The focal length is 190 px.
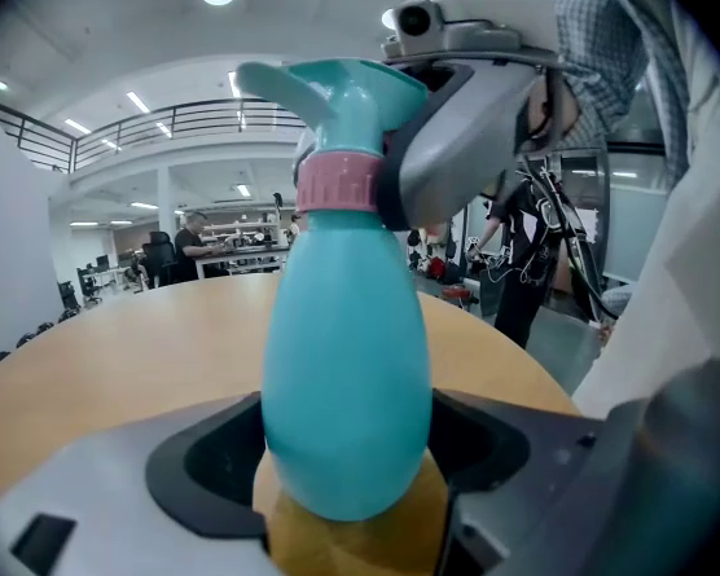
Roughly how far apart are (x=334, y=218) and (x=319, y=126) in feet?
0.123

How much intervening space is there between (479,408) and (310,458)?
0.190 ft

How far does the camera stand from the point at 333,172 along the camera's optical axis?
5.3cm

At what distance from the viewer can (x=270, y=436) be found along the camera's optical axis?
57mm

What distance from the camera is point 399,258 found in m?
0.062

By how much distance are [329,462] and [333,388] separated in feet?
0.094

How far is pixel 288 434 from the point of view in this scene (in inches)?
2.04

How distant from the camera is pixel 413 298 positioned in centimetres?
6.3

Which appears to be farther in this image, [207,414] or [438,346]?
[438,346]

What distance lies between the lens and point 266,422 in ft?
0.188

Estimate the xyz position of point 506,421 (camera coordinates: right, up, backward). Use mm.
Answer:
(42, -36, -41)

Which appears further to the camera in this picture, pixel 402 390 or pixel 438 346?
pixel 438 346

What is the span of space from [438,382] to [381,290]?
165mm

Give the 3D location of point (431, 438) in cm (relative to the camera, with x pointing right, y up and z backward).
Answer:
(3.1, -6.1, -6.6)

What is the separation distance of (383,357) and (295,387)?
0.028 m

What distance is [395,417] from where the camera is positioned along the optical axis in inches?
2.10

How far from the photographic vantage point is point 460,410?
0.176 ft

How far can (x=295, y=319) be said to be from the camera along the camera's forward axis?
0.176 feet

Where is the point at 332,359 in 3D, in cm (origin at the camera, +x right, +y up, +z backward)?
(-0.7, -1.9, -5.0)

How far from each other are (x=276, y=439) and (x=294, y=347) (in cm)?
3.8
